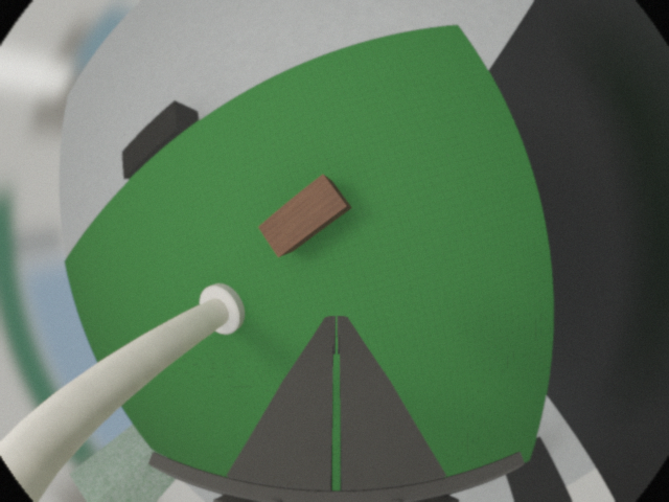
| the block at pixel (x=304, y=215) distance to camera (cm) | 29.4 |
| point (x=404, y=113) distance to camera (cm) | 29.8 |
| point (x=206, y=319) distance to camera (cm) | 32.0 |
| point (x=90, y=320) distance to camera (cm) | 57.8 |
| point (x=491, y=81) distance to camera (cm) | 25.8 |
| point (x=200, y=26) distance to camera (cm) | 126.5 |
| direct distance point (x=90, y=320)–the block at pixel (x=304, y=215) (cm) | 100.8 |
